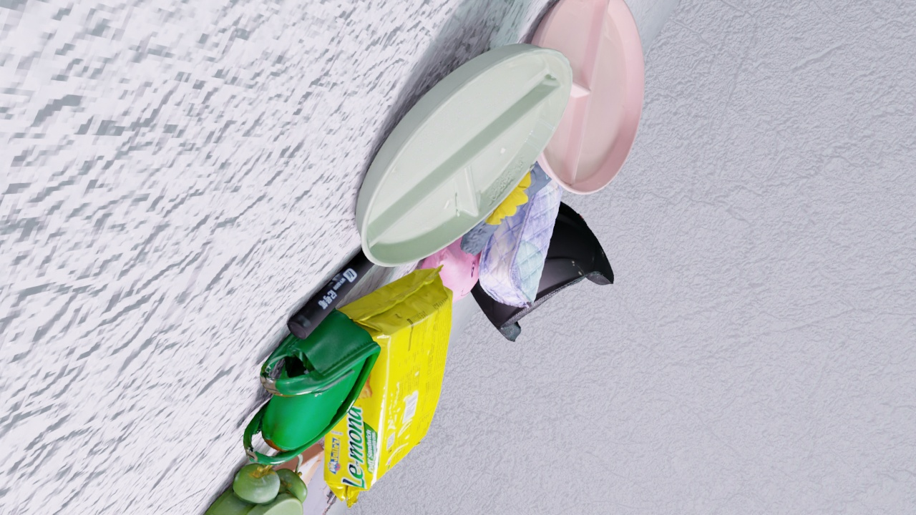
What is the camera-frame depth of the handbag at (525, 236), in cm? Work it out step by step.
Edge pixels: (551, 181), (519, 307)
Actual size across the view ≈ 18.9 cm
Apparent size = √((551 - 519)² + (307 - 181)²) = 130 px
Focal length ≈ 660 px
Depth = focal length × actual size / apparent size = 660 × 18.9 / 130 = 96.0 cm
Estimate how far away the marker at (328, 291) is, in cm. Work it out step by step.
Edge pixels: (291, 334), (367, 258)
Actual size across the view ≈ 9.3 cm
Apparent size = √((367 - 291)² + (334 - 258)²) = 107 px
Depth = focal length × actual size / apparent size = 660 × 9.3 / 107 = 57.4 cm
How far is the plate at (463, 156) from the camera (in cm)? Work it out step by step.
Edge pixels: (557, 51), (366, 257)
Actual size across the view ≈ 23.6 cm
Apparent size = √((557 - 366)² + (257 - 51)²) = 281 px
Depth = focal length × actual size / apparent size = 660 × 23.6 / 281 = 55.4 cm
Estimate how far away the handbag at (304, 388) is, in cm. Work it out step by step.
Edge pixels: (359, 326), (249, 458)
Actual size across the view ≈ 15.4 cm
Apparent size = √((359 - 249)² + (458 - 326)²) = 172 px
Depth = focal length × actual size / apparent size = 660 × 15.4 / 172 = 59.1 cm
